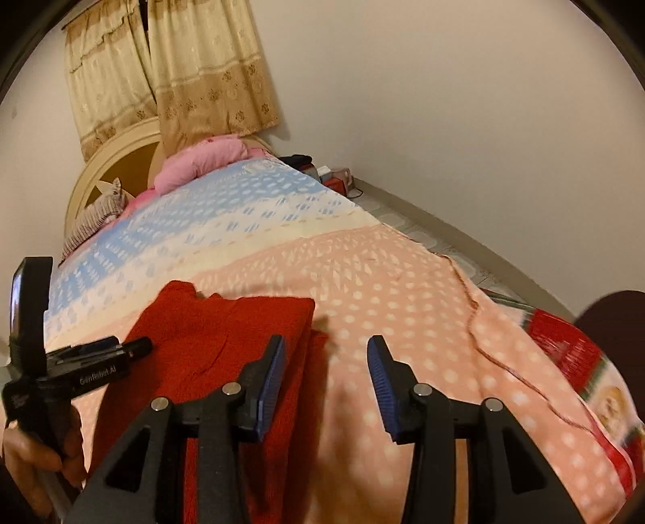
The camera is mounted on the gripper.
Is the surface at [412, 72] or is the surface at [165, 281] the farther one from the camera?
the surface at [412, 72]
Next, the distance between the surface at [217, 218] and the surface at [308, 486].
roughly 556 mm
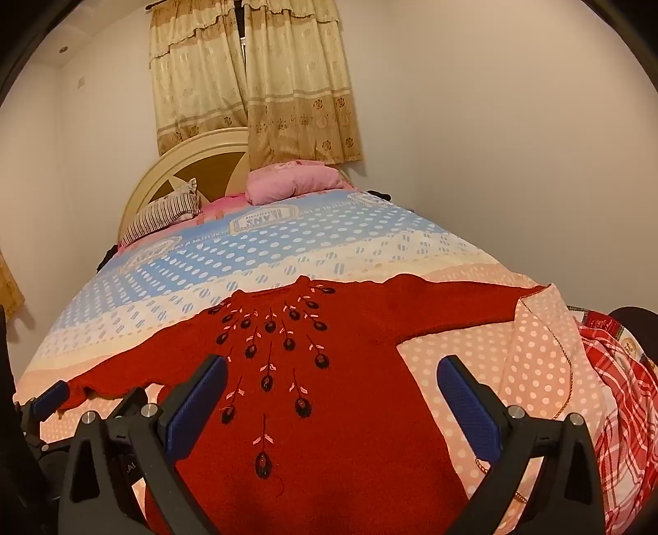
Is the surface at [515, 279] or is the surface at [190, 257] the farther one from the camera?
the surface at [190, 257]
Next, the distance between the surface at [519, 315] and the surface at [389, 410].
roughly 262 mm
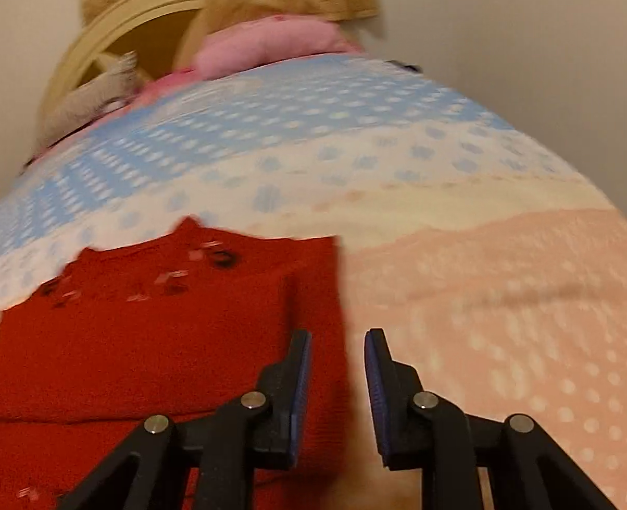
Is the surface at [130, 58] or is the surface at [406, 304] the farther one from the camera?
the surface at [130, 58]
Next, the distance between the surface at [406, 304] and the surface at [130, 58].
roughly 1737 mm
